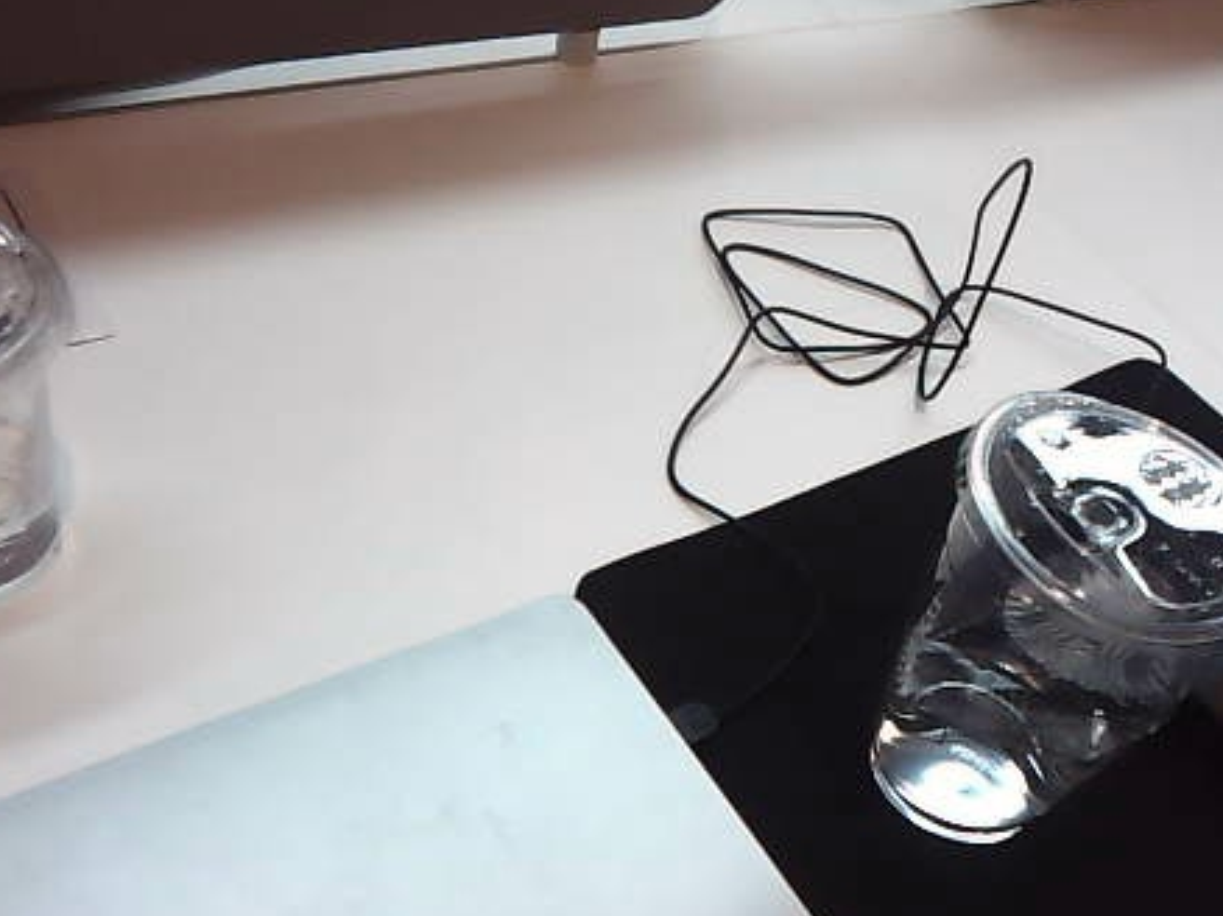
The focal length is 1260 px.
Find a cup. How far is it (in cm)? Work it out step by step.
Position in the image: (1109, 551)
Opposite edges: (931, 589), (1200, 674)
Size in pixels = sqrt((1200 - 931)^2 + (674 - 589)^2) = 282 px
Physical size: about 8.2 cm
Depth = focal length * physical size / size in pixels = 1260 * 8.2 / 282 = 36.6 cm
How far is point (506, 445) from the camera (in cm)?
53.0
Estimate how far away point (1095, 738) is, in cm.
39.7
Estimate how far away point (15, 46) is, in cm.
55.8
